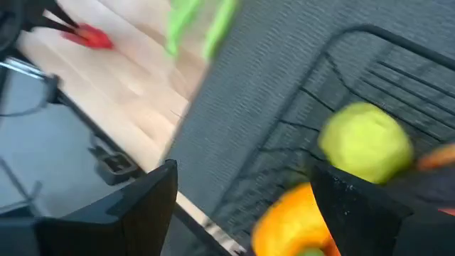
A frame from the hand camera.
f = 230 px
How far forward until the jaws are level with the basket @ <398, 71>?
15.0 centimetres
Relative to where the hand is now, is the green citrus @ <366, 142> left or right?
right
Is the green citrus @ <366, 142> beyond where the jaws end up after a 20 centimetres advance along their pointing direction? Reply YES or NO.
NO
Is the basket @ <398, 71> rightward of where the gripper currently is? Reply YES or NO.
YES
